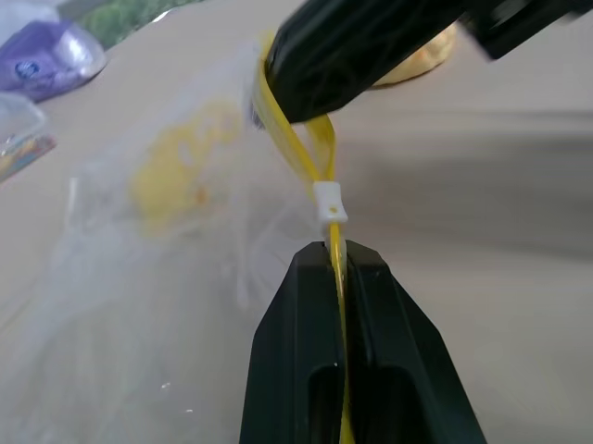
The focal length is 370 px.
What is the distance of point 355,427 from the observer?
0.226ft

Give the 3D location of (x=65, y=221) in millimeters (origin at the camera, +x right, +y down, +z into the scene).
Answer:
(-142, -1, 220)

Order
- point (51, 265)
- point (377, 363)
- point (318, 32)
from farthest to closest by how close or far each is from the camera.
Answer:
point (51, 265)
point (318, 32)
point (377, 363)

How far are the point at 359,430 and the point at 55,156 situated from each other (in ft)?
1.103

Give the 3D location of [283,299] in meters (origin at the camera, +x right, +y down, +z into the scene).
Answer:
(-0.003, 0.015, 0.072)

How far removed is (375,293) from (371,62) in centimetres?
6.6

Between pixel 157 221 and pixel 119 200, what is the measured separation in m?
0.042

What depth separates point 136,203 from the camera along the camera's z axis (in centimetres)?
21.3

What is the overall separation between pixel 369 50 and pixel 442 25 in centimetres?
2.0

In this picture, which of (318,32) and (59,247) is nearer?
(318,32)

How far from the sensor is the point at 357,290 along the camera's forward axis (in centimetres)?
7.1

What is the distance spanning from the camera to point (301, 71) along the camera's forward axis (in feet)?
0.339

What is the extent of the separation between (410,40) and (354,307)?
7.2cm

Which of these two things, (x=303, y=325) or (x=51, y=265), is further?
(x=51, y=265)

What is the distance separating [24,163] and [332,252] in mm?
348

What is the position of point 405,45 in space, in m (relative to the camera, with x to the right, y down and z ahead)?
(0.029, -0.048, 0.097)

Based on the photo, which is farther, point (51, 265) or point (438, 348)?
point (51, 265)

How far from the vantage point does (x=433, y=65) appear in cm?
22.7

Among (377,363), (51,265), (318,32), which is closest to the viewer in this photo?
(377,363)

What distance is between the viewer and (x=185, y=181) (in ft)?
0.700

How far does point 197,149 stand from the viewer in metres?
0.232

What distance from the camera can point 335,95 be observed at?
10.8cm

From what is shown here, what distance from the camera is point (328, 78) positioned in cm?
10.3
